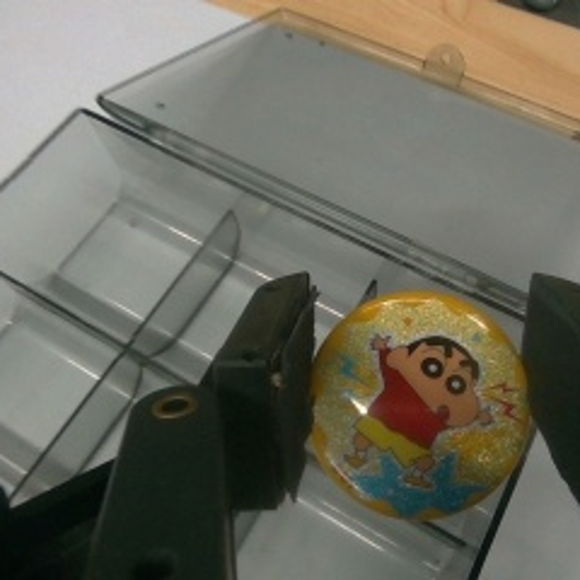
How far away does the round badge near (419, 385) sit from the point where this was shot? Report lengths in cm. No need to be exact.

8 cm.

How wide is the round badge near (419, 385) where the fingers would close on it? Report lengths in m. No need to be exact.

0.03 m.

